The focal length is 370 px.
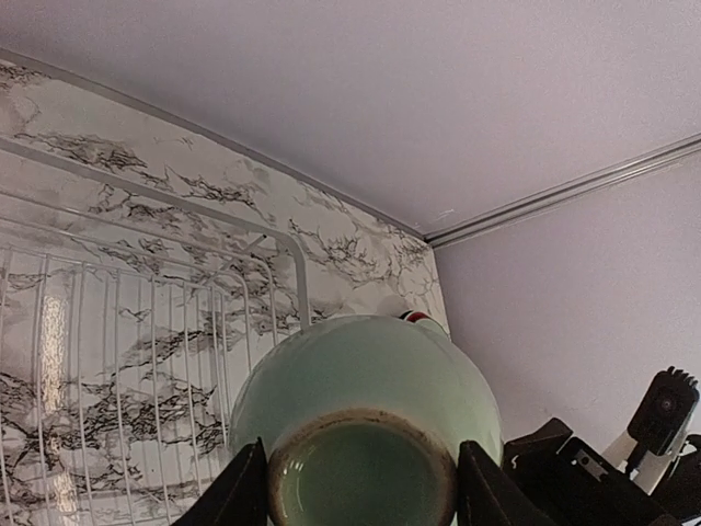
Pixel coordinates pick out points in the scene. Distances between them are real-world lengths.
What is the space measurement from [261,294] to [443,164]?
1.226ft

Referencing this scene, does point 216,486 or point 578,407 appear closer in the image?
point 216,486

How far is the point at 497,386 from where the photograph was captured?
0.754m

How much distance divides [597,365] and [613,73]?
54.8 cm

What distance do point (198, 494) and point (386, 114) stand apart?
46.9 centimetres

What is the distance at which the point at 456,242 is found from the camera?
2.849 feet

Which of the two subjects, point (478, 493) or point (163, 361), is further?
point (163, 361)

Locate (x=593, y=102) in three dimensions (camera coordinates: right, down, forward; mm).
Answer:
(359, -256, 445)

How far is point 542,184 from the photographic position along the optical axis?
0.700 meters

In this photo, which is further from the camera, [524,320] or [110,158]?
[524,320]

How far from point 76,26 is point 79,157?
0.421 feet

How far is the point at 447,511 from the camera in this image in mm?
80

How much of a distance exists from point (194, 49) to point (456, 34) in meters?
0.269

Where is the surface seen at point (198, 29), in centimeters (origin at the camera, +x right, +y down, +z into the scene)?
(-14.8, -22.5, 27.4)

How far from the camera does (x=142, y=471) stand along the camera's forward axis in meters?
0.228

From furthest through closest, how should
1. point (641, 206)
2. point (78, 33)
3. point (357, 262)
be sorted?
point (641, 206)
point (357, 262)
point (78, 33)

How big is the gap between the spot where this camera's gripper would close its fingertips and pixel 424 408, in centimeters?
2.4

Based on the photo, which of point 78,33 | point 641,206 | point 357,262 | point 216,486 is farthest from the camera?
point 641,206

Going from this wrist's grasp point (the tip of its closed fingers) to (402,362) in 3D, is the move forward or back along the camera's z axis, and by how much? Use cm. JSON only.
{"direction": "forward", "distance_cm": 2.2}

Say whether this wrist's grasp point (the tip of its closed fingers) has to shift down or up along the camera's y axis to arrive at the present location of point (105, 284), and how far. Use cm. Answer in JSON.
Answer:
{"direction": "up", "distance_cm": 4.2}

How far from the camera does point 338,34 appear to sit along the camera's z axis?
1.038 ft

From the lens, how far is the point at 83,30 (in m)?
0.227

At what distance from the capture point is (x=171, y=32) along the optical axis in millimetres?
268

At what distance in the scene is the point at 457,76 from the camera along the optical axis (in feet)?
1.285

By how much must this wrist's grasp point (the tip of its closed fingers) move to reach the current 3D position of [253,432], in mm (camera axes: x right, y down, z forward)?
(-33, -3, 11)

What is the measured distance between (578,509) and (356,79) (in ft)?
1.474

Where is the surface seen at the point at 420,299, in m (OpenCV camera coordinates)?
(0.124, 0.058, 0.724)
